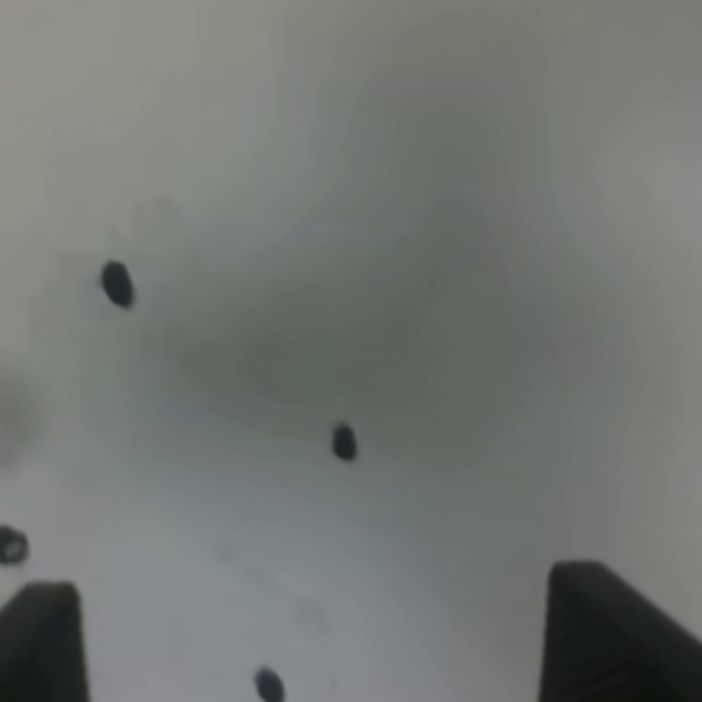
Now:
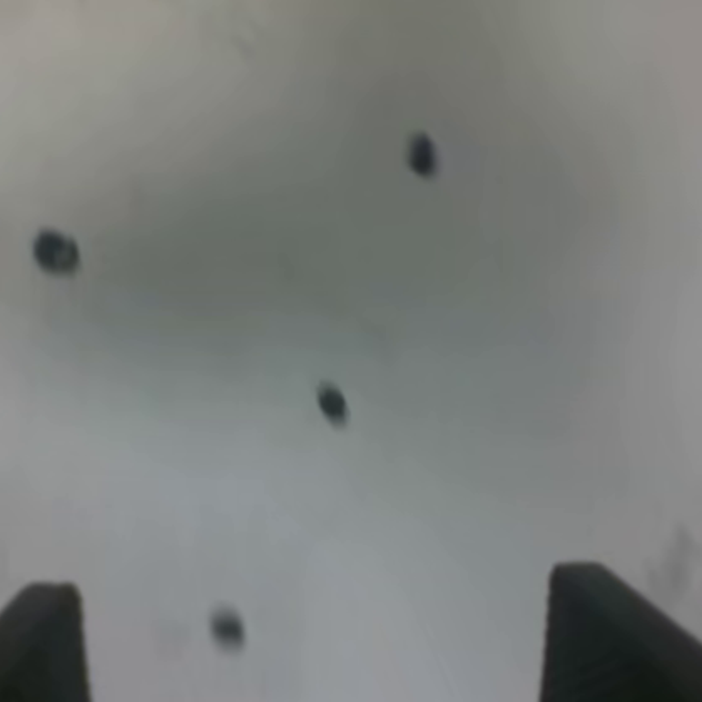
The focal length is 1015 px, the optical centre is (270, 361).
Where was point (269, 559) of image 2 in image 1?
out of view
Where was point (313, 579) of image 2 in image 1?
out of view
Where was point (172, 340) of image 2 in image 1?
[112, 631]
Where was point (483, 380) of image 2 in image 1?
[422, 662]
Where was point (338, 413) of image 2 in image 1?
[276, 700]
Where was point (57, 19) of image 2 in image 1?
[14, 344]
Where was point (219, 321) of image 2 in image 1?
[158, 612]
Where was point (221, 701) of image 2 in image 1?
out of view
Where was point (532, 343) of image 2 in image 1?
[469, 624]
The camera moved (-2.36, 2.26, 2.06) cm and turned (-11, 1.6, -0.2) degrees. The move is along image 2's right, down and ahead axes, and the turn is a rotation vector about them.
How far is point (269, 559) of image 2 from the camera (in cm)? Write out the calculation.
Same point in image 1: out of view, so can't triangulate
Depth by eye ~ 25.8 cm
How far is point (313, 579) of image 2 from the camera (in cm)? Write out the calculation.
Same point in image 1: out of view, so can't triangulate
Depth by eye ~ 26.3 cm
